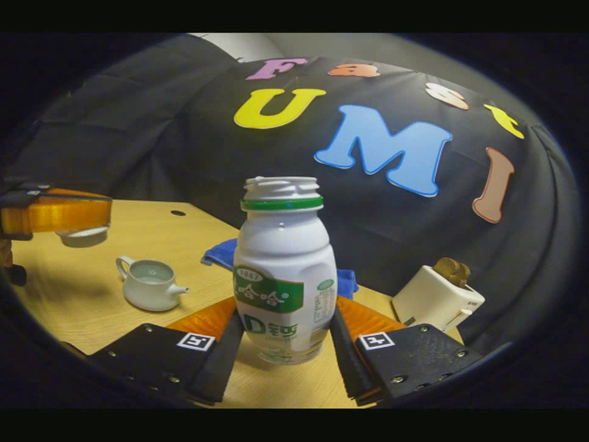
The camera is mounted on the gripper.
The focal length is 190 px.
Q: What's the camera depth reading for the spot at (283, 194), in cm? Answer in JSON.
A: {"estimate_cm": 9}
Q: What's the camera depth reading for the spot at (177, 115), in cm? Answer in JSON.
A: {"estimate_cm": 51}
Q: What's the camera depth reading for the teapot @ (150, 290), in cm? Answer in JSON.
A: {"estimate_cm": 14}
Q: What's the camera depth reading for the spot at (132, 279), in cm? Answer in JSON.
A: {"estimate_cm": 13}
